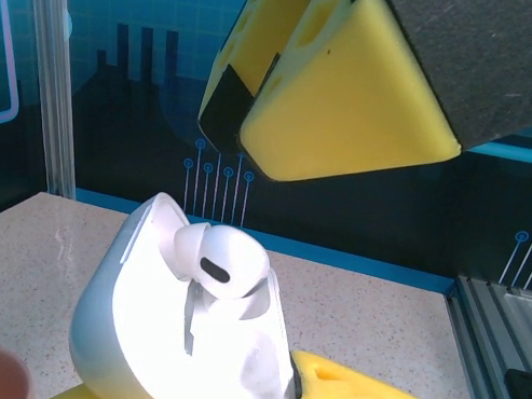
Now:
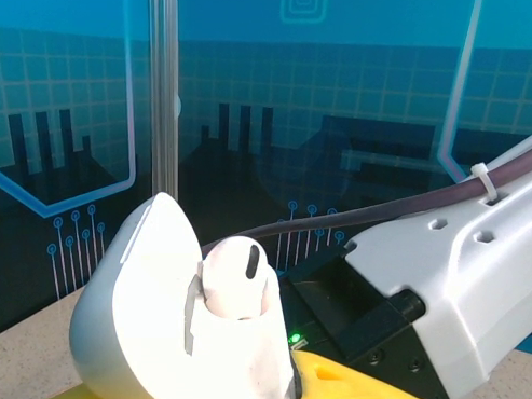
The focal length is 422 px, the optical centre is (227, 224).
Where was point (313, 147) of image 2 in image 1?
hidden
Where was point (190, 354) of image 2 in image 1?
on the gripper
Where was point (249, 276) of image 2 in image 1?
moved
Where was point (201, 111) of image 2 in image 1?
[96, 32]
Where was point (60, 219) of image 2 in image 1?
out of view
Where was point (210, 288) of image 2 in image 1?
moved
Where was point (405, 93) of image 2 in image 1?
hidden
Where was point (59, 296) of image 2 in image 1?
out of view
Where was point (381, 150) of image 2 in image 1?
hidden
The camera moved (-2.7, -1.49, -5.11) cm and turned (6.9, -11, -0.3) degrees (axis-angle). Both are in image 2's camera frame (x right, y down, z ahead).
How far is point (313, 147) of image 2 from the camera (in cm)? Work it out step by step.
Match in image 1: hidden, so can't triangulate
Depth ≈ 72.6 cm
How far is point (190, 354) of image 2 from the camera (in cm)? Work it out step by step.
Match in image 1: it moves with the camera, so can't triangulate
Depth ≈ 7.5 cm
